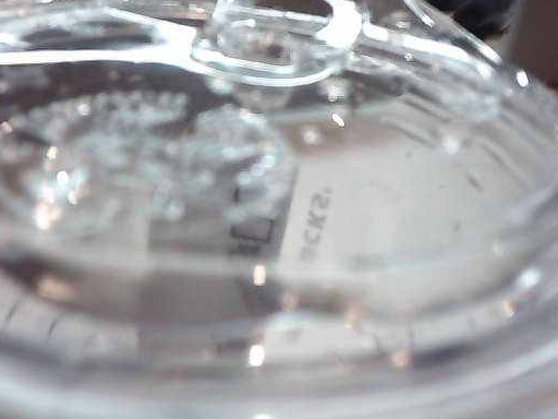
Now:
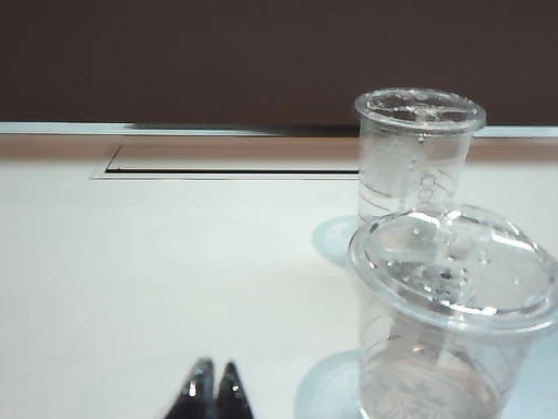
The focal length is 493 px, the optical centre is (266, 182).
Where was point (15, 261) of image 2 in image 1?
out of view
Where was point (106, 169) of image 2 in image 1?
out of view
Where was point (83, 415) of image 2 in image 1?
out of view
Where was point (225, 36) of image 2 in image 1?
out of view
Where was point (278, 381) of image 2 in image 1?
out of view
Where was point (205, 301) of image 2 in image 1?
out of view
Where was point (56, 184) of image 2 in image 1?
out of view
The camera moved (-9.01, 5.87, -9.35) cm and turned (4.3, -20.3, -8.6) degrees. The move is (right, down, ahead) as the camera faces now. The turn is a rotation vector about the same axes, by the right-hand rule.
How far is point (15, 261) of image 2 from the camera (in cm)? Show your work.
Match in image 1: out of view, so can't triangulate
Depth: about 43.9 cm
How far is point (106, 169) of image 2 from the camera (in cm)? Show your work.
Match in image 1: out of view, so can't triangulate
Depth: about 62.3 cm
